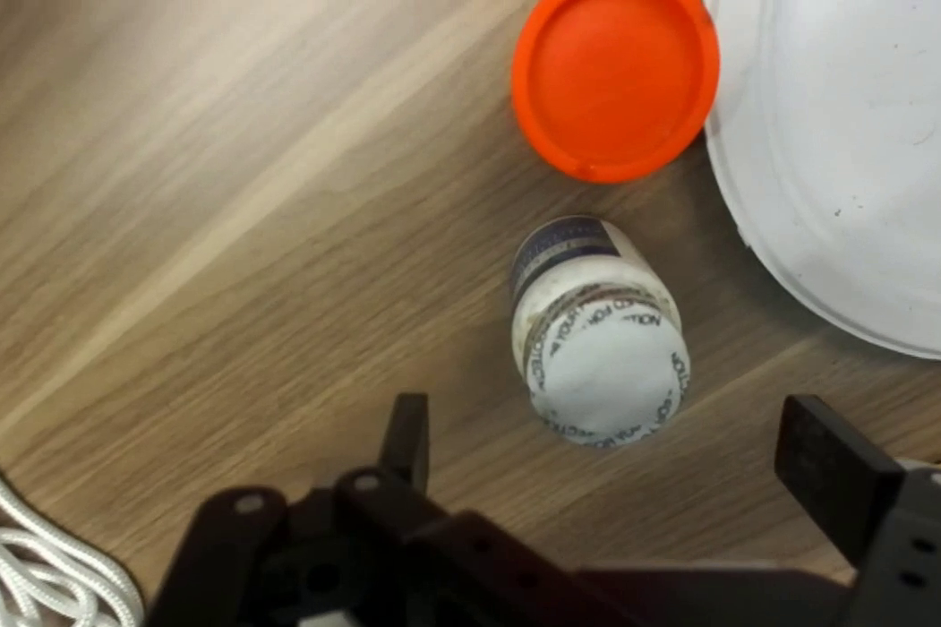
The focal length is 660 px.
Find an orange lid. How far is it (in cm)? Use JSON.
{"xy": [616, 56], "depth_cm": 16.1}
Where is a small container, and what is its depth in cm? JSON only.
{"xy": [596, 328], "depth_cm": 15.3}
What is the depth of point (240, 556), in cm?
9.5
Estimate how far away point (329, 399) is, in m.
0.258
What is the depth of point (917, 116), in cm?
21.2
